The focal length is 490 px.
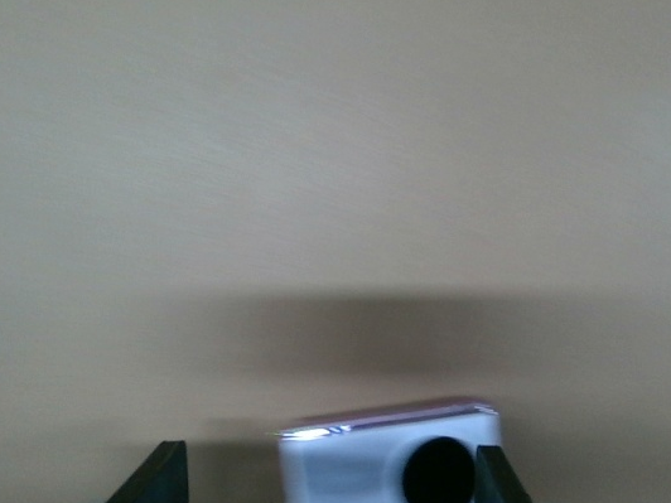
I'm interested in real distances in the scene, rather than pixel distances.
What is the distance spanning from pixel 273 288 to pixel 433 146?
7.8 centimetres

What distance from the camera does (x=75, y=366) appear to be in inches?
7.05

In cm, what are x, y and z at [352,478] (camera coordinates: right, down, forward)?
(0.6, 7.7, 16.3)

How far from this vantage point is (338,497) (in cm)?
16.3

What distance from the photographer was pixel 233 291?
179 mm

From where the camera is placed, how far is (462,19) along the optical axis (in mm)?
177

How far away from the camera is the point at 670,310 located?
181mm

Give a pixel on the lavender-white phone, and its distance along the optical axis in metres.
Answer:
[379, 484], 0.162 metres

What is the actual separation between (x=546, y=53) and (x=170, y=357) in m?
0.177

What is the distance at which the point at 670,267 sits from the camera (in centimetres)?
18.0

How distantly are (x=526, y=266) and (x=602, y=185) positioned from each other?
42 mm

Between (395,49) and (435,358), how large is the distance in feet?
0.373

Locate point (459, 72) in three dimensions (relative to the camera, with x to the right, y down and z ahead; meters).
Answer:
(0.045, -0.065, 0.177)

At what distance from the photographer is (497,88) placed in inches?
6.98

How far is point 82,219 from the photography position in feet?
0.583
